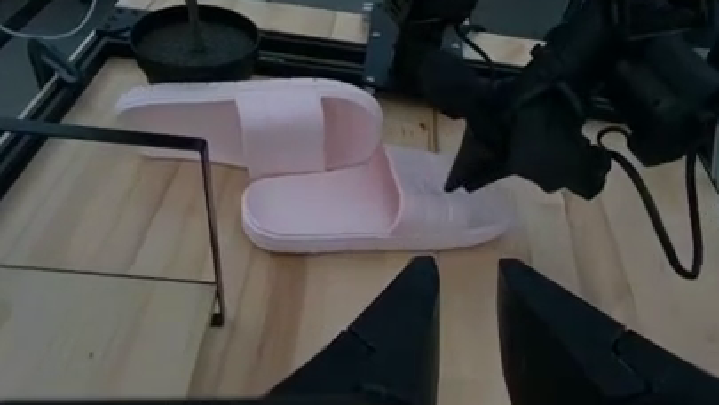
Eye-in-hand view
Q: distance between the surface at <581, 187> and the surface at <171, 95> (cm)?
35.6
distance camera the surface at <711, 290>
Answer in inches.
20.7
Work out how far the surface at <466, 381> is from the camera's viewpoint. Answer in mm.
443
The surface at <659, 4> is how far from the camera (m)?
0.367
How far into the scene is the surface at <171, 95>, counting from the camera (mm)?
521
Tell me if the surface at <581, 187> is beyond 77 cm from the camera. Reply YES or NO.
NO
